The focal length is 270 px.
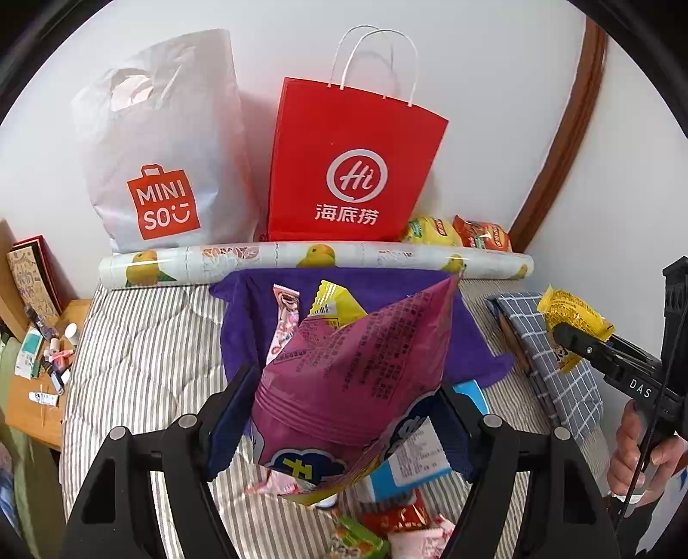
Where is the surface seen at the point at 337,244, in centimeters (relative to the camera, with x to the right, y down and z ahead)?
(-0.3, -7.6, 36.7)

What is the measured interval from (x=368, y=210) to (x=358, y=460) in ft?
1.172

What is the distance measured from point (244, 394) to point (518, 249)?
0.845 meters

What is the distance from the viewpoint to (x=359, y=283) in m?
0.394

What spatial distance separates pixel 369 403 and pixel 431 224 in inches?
19.64

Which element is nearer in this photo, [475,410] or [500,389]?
[475,410]

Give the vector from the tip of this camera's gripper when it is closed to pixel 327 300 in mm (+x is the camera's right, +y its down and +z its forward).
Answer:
(-6, -34, 2)

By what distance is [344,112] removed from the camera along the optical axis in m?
0.260

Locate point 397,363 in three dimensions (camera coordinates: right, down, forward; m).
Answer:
(0.018, 0.020, 0.080)

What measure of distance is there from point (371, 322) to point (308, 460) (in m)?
0.053

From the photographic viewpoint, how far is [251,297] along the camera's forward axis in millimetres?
324

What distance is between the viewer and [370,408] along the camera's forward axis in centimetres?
7.8

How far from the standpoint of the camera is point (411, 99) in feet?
1.169

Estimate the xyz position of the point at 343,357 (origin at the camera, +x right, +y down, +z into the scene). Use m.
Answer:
(0.001, 0.018, 0.079)

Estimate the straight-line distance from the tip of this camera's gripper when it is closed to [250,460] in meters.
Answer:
0.176

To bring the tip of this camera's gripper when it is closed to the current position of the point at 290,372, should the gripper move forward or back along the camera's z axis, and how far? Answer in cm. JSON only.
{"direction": "back", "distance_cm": 4.9}

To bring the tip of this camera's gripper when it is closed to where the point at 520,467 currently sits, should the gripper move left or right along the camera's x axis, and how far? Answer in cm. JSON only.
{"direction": "right", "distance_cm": 5.8}

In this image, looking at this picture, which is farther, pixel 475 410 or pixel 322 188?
pixel 322 188

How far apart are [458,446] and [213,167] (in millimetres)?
325

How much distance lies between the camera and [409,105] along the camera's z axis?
10.35 inches

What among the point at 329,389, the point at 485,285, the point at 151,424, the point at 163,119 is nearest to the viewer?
the point at 329,389

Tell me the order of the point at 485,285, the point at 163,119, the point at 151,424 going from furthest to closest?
the point at 485,285 > the point at 151,424 > the point at 163,119

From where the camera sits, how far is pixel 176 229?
28.7cm

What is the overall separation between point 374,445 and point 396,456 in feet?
0.492

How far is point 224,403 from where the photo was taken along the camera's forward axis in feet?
0.267

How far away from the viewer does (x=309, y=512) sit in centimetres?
19.2

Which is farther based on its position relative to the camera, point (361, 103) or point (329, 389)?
point (361, 103)
